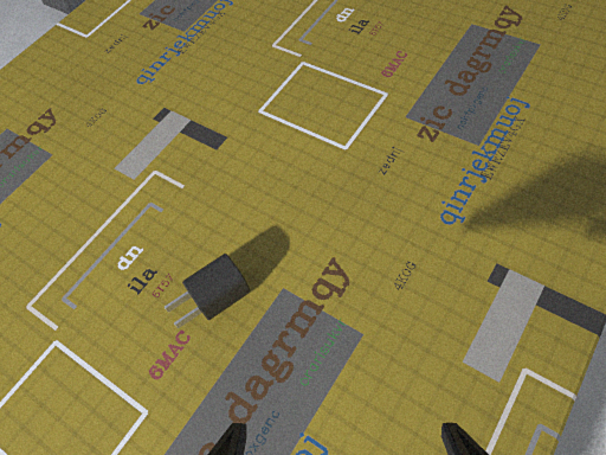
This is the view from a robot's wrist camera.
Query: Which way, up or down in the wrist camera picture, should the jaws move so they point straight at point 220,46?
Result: Up
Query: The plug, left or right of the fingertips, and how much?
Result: Left by 6.8cm
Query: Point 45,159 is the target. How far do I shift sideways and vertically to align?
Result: Left by 21.7cm, up by 6.1cm
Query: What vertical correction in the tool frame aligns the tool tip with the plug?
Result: Up by 0.2cm
